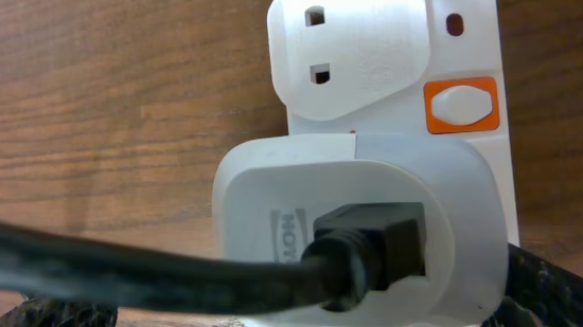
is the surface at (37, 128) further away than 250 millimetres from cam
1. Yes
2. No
2. No
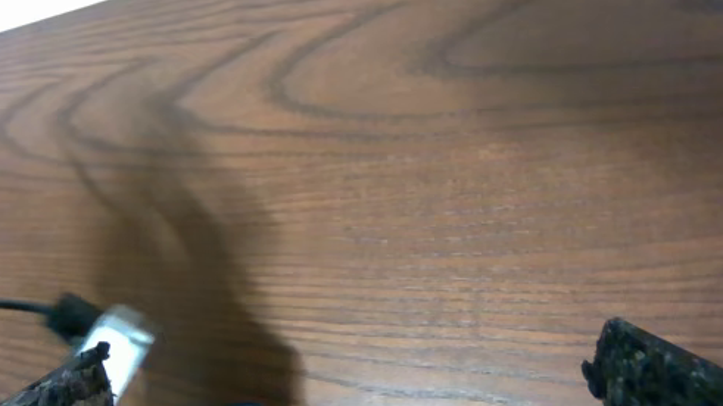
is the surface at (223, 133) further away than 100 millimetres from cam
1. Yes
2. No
1. Yes
